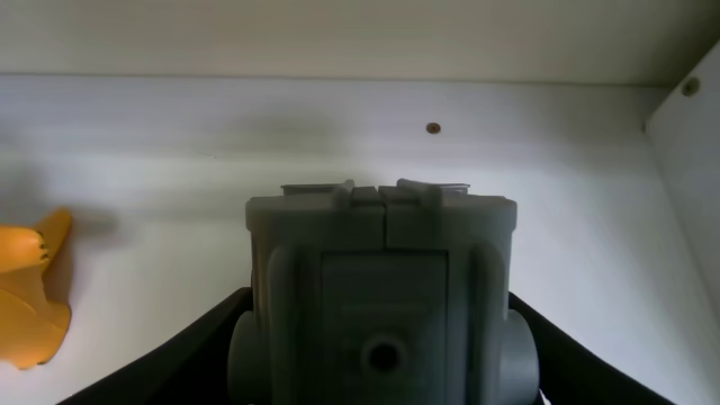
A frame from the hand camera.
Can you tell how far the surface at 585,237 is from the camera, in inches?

Approximately 6.3in

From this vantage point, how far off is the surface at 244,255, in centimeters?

Approximately 16.5cm

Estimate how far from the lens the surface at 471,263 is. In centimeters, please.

Approximately 7.2cm

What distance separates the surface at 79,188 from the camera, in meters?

Approximately 0.190m

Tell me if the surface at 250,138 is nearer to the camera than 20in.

Yes

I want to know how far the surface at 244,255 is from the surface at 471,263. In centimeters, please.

Approximately 11.8cm

